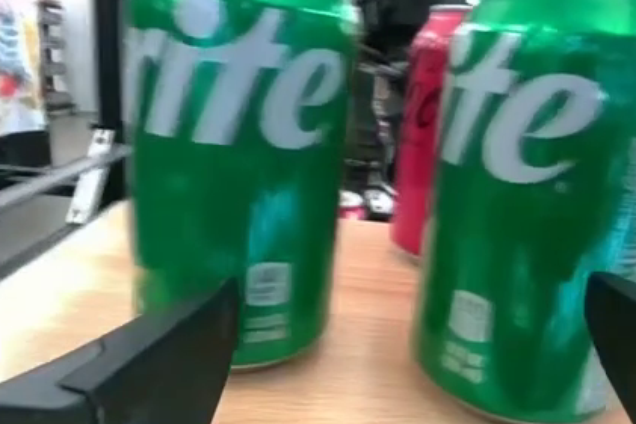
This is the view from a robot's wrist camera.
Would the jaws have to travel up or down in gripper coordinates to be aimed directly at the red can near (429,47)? The gripper should go up.
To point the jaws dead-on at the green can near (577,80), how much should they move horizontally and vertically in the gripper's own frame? You'd move 4.0 centimeters right and 4.6 centimeters up.
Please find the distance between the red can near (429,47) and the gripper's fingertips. Looks like 16.3 centimeters.
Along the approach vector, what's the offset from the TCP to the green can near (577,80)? Approx. 2.1 centimeters.
